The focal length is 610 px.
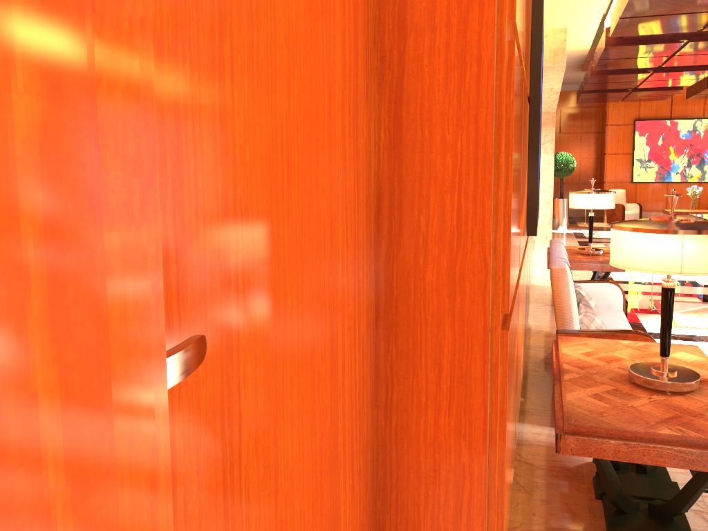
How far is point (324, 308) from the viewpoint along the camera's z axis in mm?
1349

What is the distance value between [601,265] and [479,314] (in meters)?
4.80

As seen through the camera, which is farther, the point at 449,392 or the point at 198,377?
the point at 449,392

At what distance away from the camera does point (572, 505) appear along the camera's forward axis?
275 centimetres

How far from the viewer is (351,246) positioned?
5.02 feet

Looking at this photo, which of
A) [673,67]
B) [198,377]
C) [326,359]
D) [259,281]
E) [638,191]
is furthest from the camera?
[638,191]

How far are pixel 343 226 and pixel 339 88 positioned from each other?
1.05 feet

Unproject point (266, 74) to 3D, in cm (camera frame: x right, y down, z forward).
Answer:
(-15, -28, 104)

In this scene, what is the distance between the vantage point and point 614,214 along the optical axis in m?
16.5

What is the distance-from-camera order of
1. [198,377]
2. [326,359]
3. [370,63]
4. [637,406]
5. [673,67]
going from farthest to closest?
[673,67] → [637,406] → [370,63] → [326,359] → [198,377]

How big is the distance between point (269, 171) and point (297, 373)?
16.1 inches

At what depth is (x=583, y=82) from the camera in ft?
44.7

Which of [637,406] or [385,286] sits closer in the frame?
[385,286]

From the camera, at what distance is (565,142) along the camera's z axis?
1955 cm

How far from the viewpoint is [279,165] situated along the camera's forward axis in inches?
43.3

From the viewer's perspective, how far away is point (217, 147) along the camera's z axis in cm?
89

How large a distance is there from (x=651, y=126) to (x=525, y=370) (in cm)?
1454

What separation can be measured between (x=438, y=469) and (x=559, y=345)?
5.21 feet

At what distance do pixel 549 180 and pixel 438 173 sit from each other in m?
12.3

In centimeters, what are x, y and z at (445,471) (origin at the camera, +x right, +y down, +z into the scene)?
(26, 66, 175)

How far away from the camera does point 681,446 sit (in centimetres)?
204

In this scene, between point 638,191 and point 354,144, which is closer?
point 354,144

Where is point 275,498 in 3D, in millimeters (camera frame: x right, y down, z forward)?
(-144, 470, 1121)
